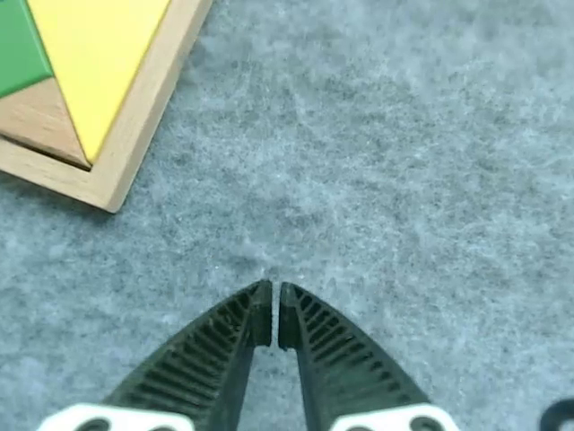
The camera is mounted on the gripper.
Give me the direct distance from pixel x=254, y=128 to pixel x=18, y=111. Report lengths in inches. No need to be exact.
About 3 in, straight-line.

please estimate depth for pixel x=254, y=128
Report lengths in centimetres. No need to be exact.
I'd say 14 cm.

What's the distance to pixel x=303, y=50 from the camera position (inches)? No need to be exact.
Roughly 6 in from the viewpoint.

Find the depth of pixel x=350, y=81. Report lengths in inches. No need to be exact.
Looks like 6 in.

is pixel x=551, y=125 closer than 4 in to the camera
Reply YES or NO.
NO

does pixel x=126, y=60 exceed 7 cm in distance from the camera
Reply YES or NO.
YES

